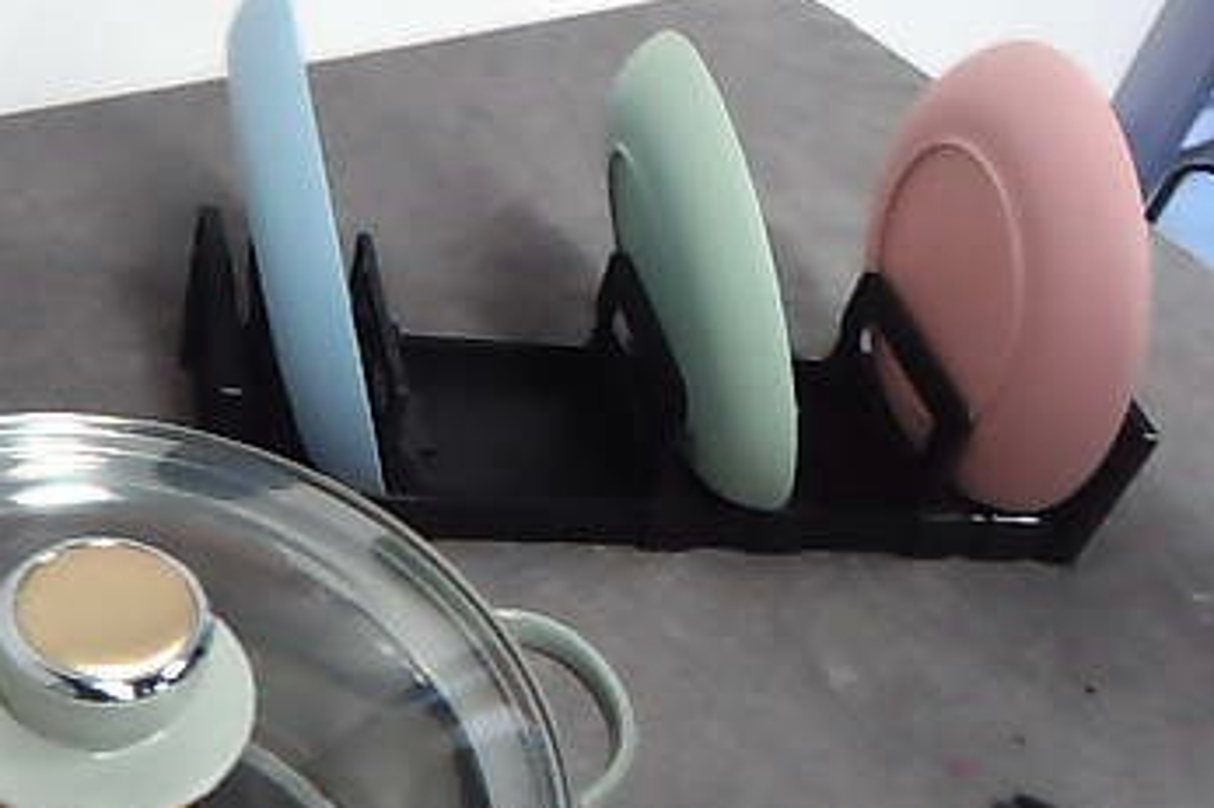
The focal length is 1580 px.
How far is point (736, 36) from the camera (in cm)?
108.4
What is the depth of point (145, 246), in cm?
76.7
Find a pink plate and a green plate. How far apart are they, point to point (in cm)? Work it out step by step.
Pink plate: pixel (1005, 225), depth ≈ 62.8 cm
Green plate: pixel (680, 187), depth ≈ 56.8 cm
Offset across the image ≈ 13.8 cm
Depth offset = 62.8 − 56.8 = 6.0 cm
Straight-line distance = √(offset across the image² + depth offset²) = √(13.8² + 6.0²) = 15.0 cm
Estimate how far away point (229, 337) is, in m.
0.620
